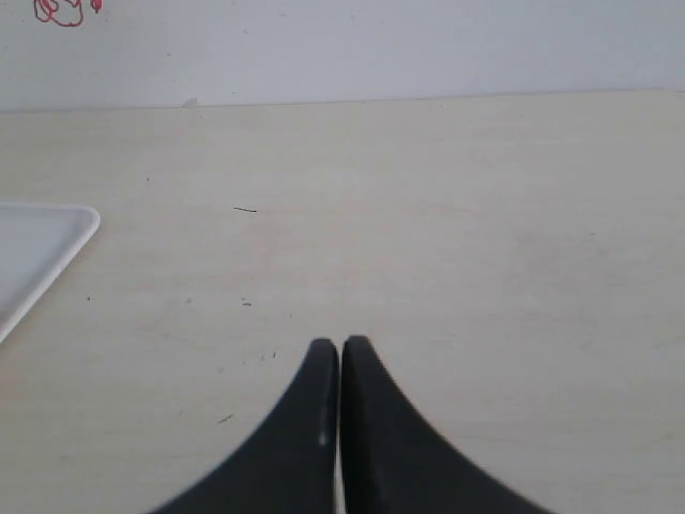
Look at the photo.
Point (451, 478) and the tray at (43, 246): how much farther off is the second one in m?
0.380 m behind.
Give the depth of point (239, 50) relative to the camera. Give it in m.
I'd say 0.633 m.
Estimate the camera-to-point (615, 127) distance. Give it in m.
About 0.572 m from the camera.
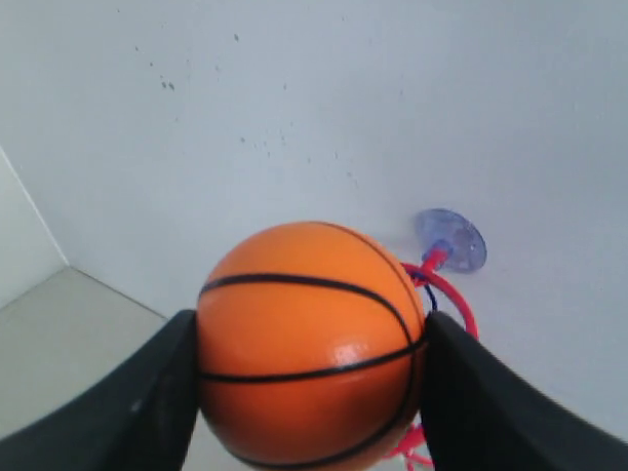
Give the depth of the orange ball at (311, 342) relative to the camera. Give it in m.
I'd say 0.098 m.
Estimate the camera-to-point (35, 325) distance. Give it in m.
About 0.727 m from the camera.
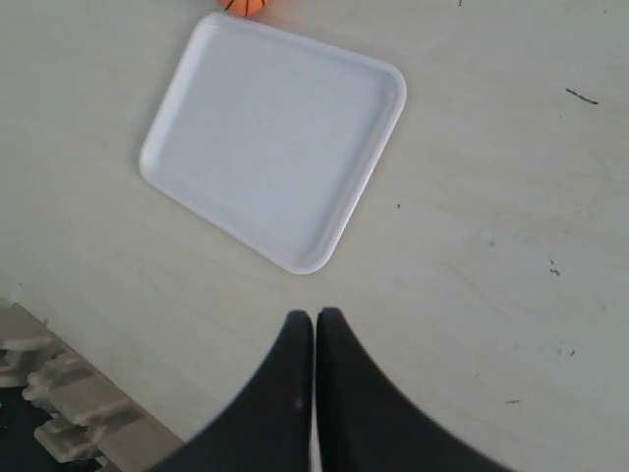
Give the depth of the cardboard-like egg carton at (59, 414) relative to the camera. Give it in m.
I'd say 0.500 m.
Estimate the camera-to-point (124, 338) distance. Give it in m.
About 0.510 m from the camera.
